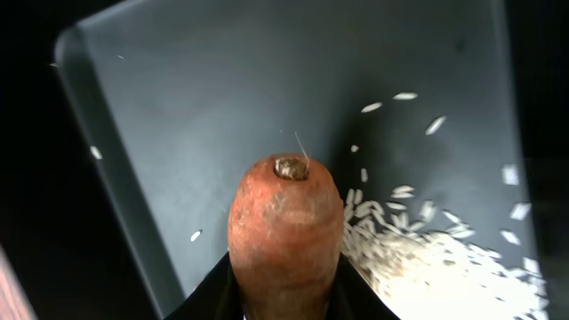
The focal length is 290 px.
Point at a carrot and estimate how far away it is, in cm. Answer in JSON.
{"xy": [285, 223], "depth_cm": 6.7}
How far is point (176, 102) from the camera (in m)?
0.12
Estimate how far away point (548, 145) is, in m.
0.09
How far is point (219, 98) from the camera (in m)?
0.11
